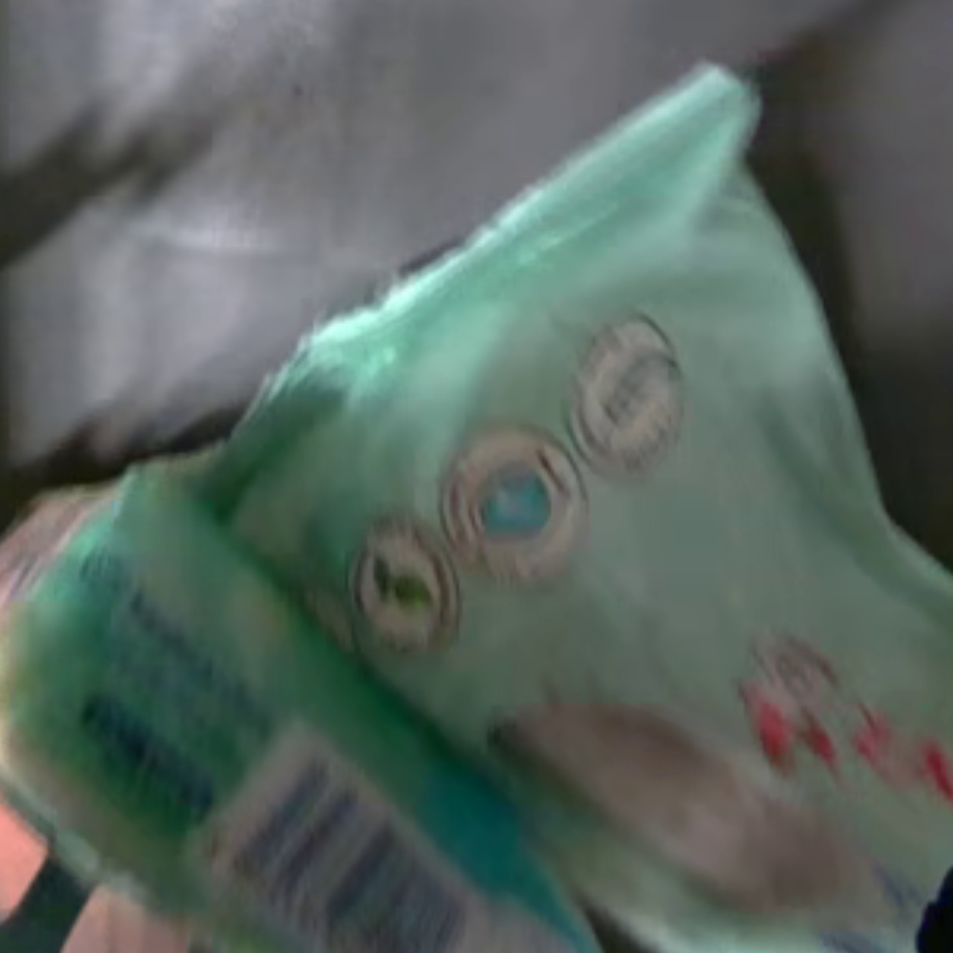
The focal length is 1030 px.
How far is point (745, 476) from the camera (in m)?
0.104
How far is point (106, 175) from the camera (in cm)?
11.2
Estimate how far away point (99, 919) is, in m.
0.144
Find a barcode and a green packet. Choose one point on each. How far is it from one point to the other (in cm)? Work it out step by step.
Barcode: pixel (321, 853), depth ≈ 9.7 cm
Green packet: pixel (235, 783), depth ≈ 9.3 cm
Gap across the image ≈ 1.0 cm
Depth gap = 9.7 - 9.3 = 0.4 cm
Distance = √(gap across the image² + depth gap²) = √(1.0² + 0.4²) = 1.1 cm
